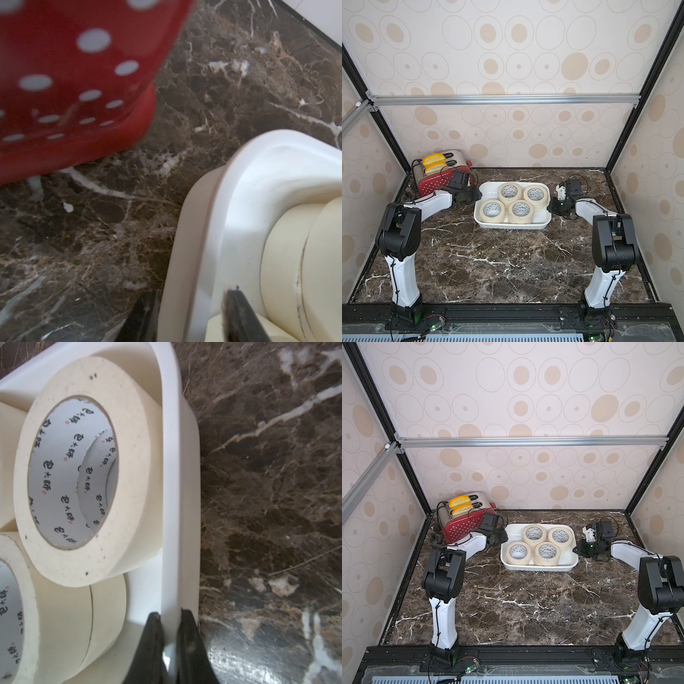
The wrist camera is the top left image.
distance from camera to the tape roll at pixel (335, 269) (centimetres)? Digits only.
12.7
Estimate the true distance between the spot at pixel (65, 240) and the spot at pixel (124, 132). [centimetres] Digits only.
6.9
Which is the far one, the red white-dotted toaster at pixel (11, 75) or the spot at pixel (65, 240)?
spot at pixel (65, 240)
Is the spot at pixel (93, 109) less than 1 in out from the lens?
no
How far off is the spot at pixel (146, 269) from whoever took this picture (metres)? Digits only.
0.152
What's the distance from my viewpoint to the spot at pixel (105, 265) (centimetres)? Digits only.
14.3
